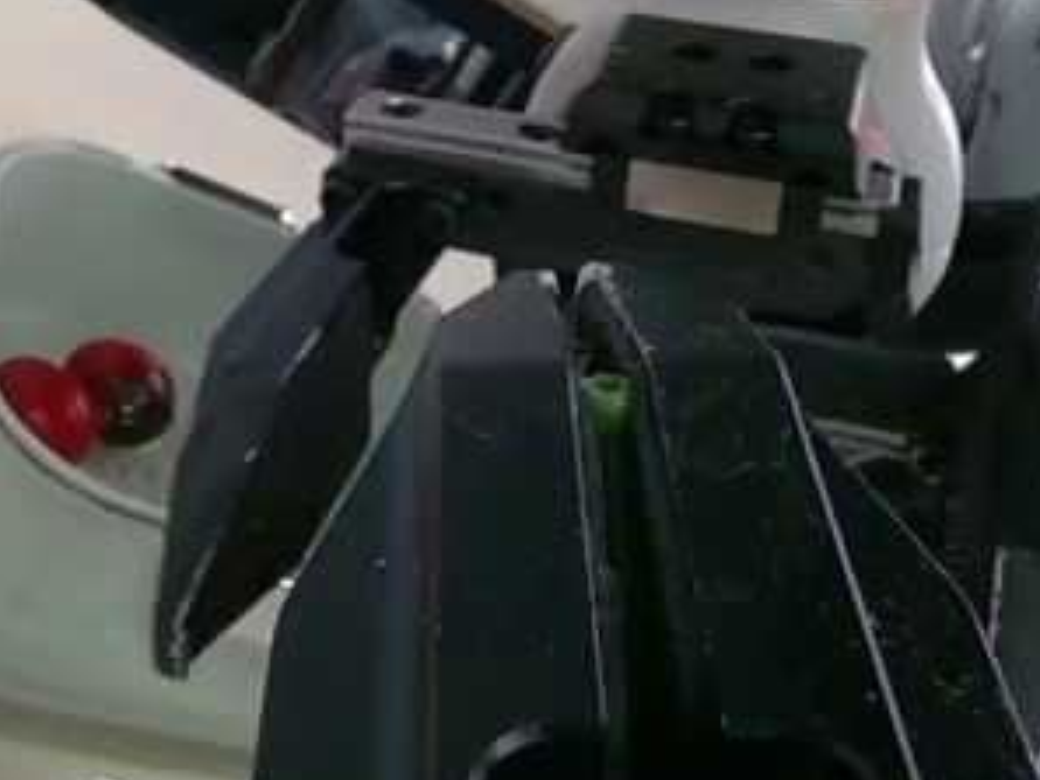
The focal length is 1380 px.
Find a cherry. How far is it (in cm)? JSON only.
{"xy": [134, 386], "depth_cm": 37.2}
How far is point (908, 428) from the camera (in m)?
0.163
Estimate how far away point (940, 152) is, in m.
0.185
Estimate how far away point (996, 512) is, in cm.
13.0
